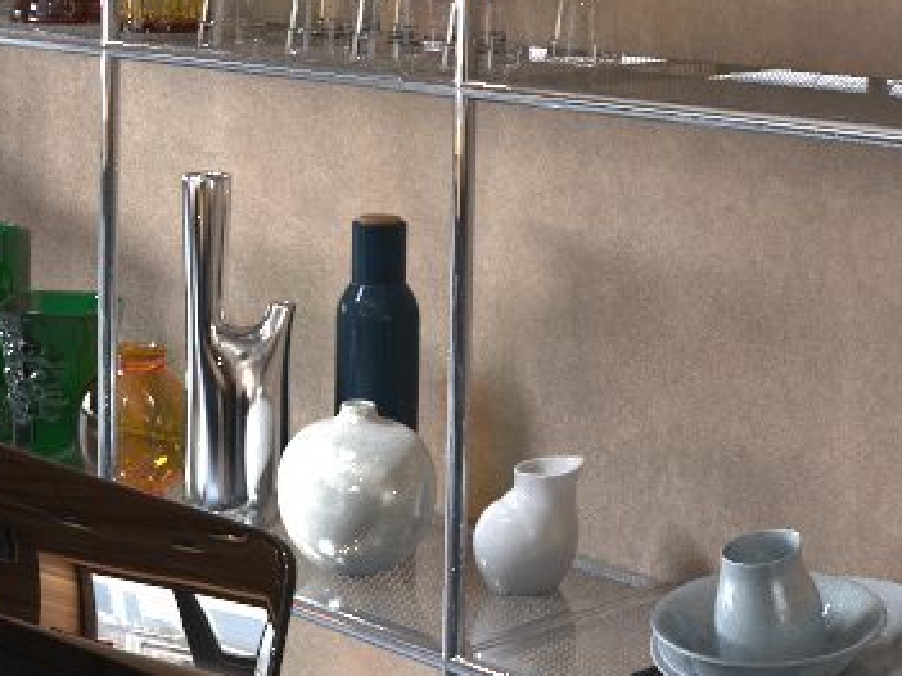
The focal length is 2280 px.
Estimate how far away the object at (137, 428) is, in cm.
279.2
